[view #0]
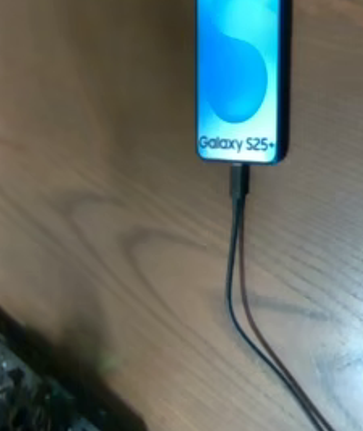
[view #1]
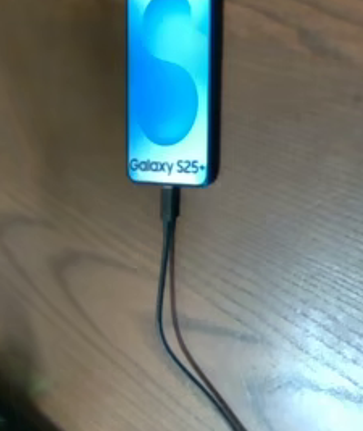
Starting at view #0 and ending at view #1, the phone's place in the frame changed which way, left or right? Left
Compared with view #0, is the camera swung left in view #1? No
